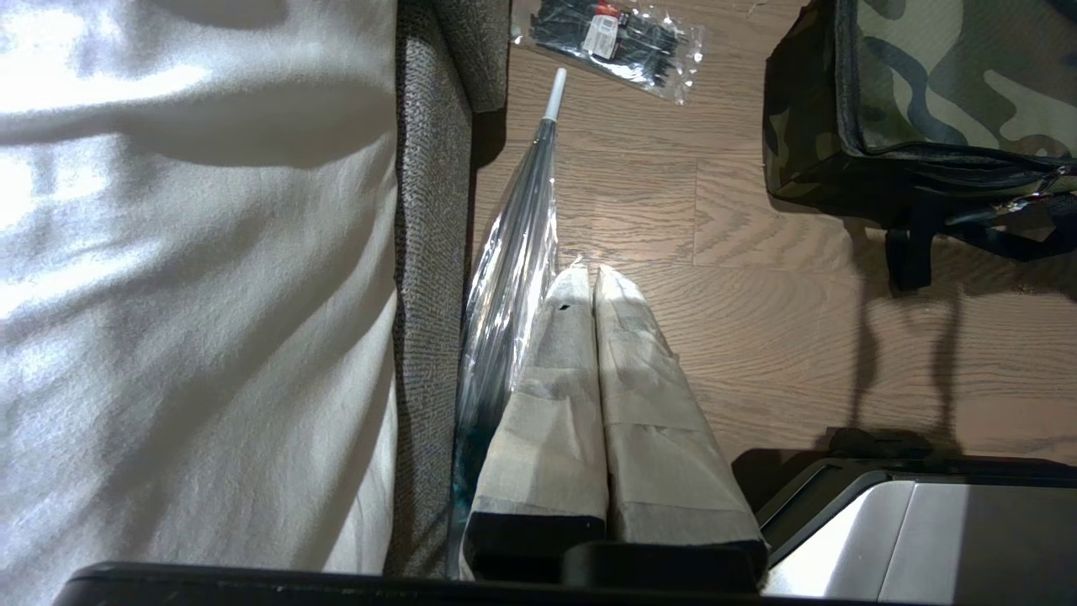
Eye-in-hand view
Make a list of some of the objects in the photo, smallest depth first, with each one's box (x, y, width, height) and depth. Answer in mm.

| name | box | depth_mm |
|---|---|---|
| white blanket | [0, 0, 396, 604] | 147 |
| camouflage bag | [763, 0, 314, 290] | 475 |
| clear plastic umbrella | [447, 68, 119, 509] | 628 |
| clear plastic packet | [512, 0, 194, 104] | 656 |

